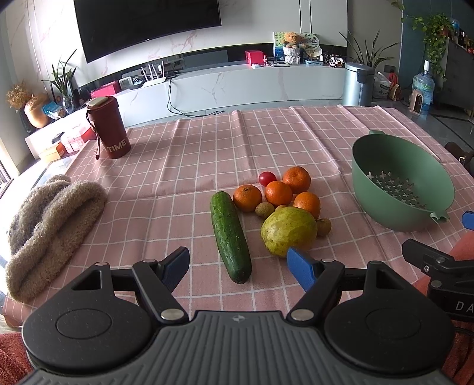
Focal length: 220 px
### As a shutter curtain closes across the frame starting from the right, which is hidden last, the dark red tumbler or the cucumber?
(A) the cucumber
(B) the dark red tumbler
B

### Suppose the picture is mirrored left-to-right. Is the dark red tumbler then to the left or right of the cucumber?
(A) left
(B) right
B

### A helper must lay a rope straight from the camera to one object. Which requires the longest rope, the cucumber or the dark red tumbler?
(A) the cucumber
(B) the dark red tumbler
B

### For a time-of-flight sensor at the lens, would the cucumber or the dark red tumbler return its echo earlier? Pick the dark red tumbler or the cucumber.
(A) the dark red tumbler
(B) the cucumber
B

